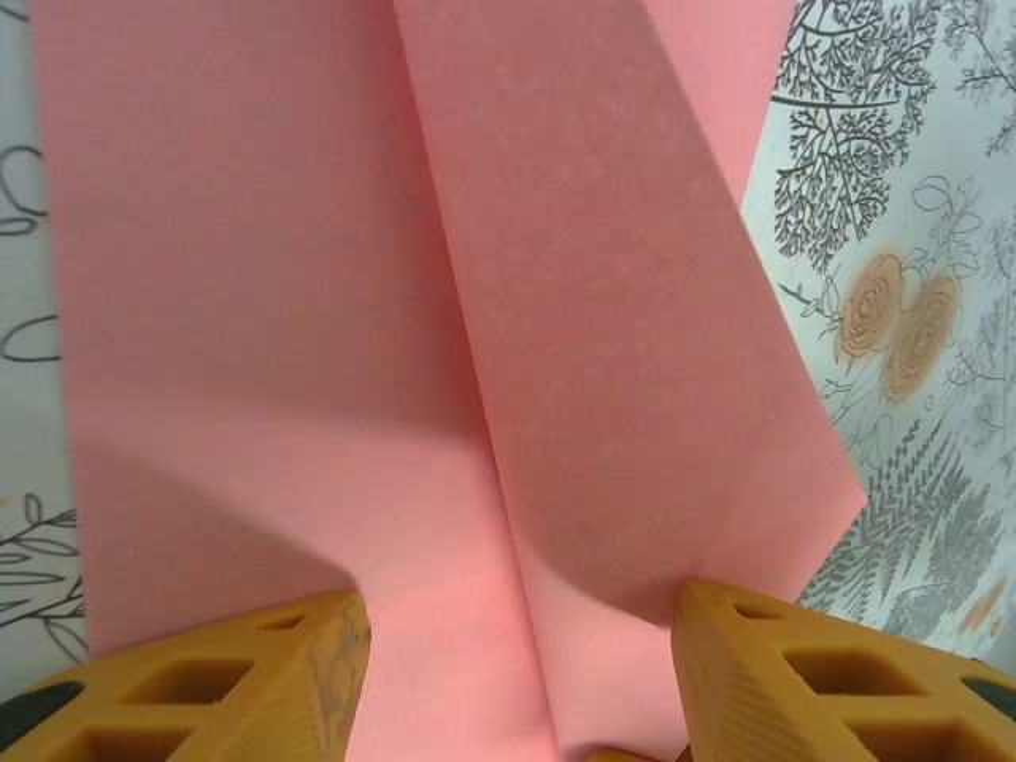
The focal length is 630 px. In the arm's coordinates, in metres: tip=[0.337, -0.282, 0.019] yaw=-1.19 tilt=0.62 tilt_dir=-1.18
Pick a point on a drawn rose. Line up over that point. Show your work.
Drawn rose: pixel (923, 337)
Spot straight below the gripper: (467, 565)
Gap right in the picture ≈ 0.157 m
Gap up in the picture ≈ 0.003 m
Picture right, in the arm's axes = (cos(yaw), sin(yaw)) = (cos(-1.19), sin(-1.19)) = (0.372, -0.928)
Picture up, in the arm's axes = (-sin(yaw), cos(yaw)) = (0.928, 0.372)
Move = gap right × picture right + gap up × picture up = 0.157 × (0.372, -0.928) + 0.003 × (0.928, 0.372) = (0.061, -0.145) m
Goal = tip + move = (0.337, -0.282) + (0.061, -0.145) = (0.398, -0.427) m
Distance to move = √(0.061² + (-0.145)²) = 0.157 m
Lined up to begin with (within 0.02 m)? 0.157 ≥ 0.02, so no
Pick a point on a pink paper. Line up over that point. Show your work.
Pink paper: pixel (669, 451)
Spot straight below the gripper: (467, 565)
Gap right in the picture ≈ 0.019 m
Gap up in the picture ≈ 0.026 m
Picture right, in the arm's axes = (cos(yaw), sin(yaw)) = (cos(-1.19), sin(-1.19)) = (0.372, -0.928)
Picture up, in the arm's axes = (-sin(yaw), cos(yaw)) = (0.928, 0.372)
Move = gap right × picture right + gap up × picture up = 0.019 × (0.372, -0.928) + 0.026 × (0.928, 0.372) = (0.031, -0.008) m
Goal = tip + move = (0.337, -0.282) + (0.031, -0.008) = (0.368, -0.290) m
Distance to move = √(0.031² + (-0.008)²) = 0.032 m
Lined up to begin with (within 0.02 m)? 0.032 ≥ 0.02, so no
